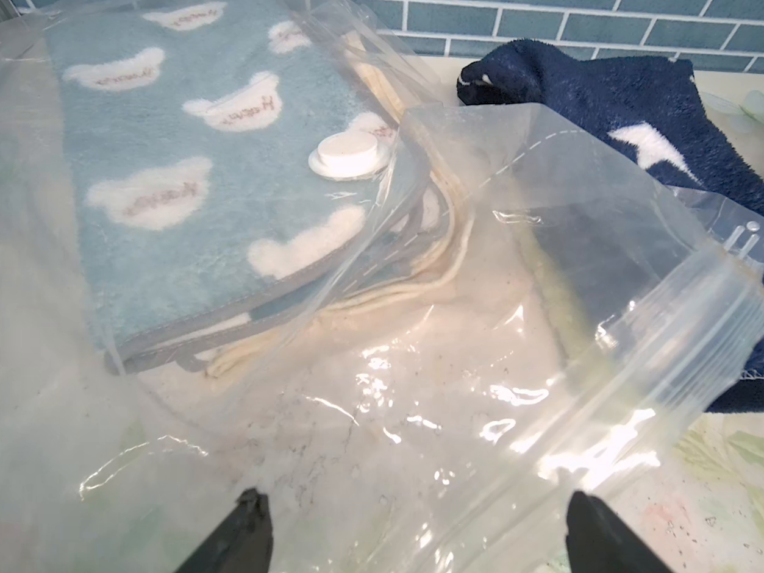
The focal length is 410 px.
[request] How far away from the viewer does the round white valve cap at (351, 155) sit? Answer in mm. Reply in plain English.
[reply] It's about 283 millimetres away.
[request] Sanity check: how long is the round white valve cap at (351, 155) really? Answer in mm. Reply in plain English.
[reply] Approximately 56 millimetres.
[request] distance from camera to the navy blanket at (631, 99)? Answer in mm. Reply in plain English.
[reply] The navy blanket at (631, 99) sits about 396 millimetres away.
